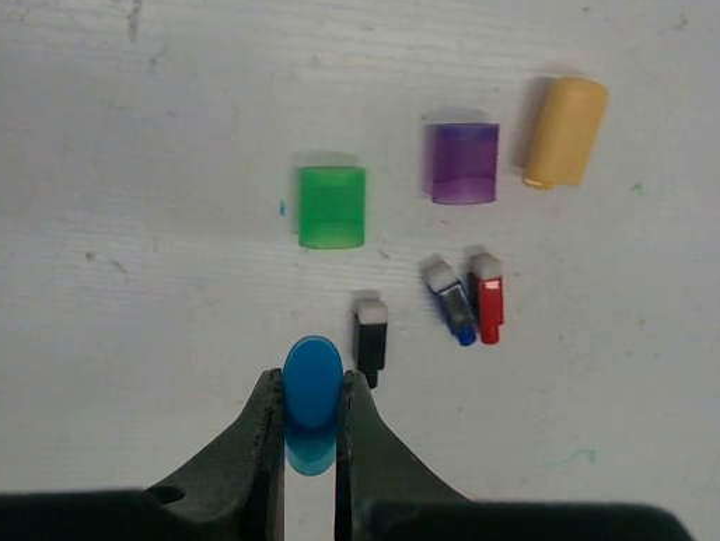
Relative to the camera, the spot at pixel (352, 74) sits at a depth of 209 mm.
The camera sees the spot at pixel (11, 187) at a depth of 199 mm.
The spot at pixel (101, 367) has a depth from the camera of 229 mm.
